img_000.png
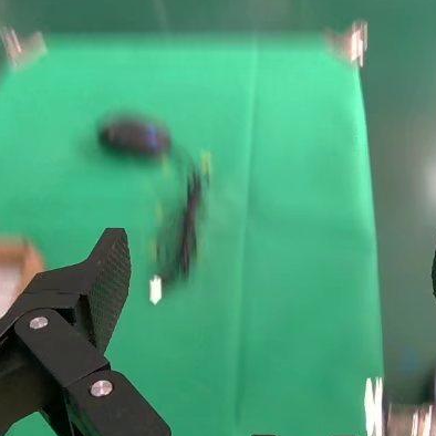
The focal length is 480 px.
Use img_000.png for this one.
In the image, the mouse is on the left.
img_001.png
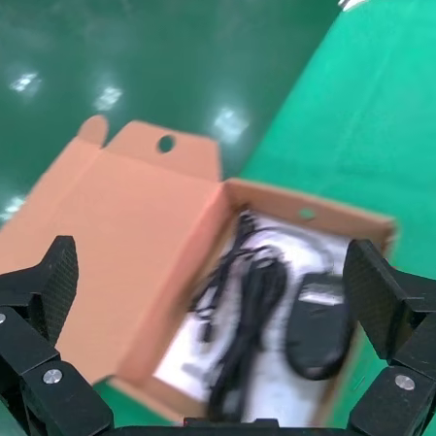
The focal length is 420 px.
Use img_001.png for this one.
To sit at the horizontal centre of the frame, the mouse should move left.
